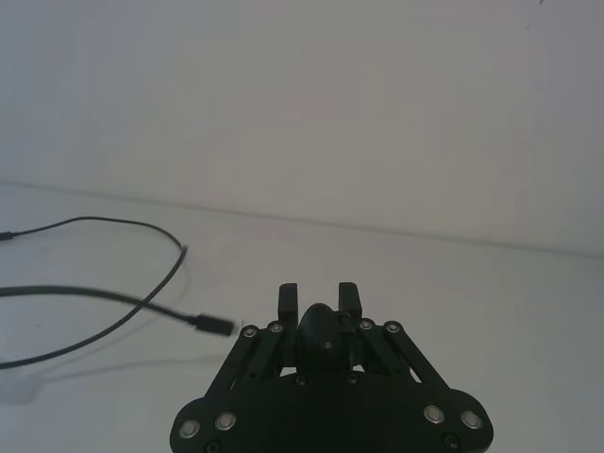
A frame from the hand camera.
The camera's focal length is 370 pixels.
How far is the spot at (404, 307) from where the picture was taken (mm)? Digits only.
369
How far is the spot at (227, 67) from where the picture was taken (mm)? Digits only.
469
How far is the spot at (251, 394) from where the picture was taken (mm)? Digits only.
107
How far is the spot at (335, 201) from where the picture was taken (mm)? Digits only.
539
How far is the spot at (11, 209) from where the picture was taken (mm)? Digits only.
537
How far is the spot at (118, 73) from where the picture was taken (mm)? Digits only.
501
